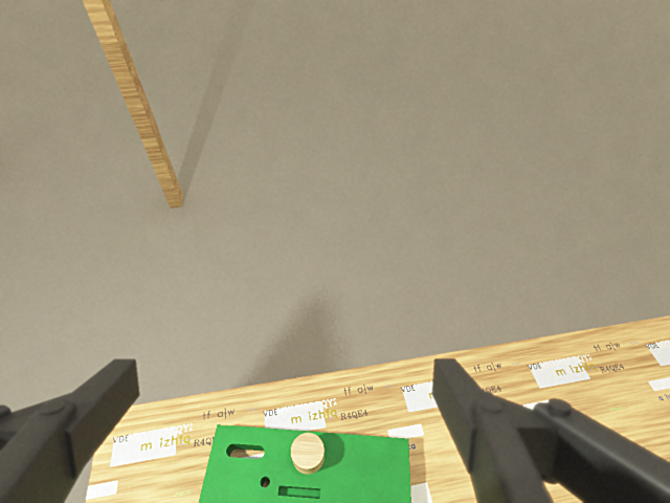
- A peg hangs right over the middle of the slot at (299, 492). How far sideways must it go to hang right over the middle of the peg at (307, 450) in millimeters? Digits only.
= 35
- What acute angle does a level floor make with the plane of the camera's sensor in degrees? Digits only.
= 39
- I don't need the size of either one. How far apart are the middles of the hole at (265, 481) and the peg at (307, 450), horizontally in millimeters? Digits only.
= 51
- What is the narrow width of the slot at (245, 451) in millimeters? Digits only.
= 14
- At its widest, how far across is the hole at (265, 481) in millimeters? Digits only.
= 10
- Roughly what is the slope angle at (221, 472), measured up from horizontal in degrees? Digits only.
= 0
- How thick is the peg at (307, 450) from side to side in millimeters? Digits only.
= 34
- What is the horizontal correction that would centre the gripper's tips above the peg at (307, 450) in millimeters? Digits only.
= 62
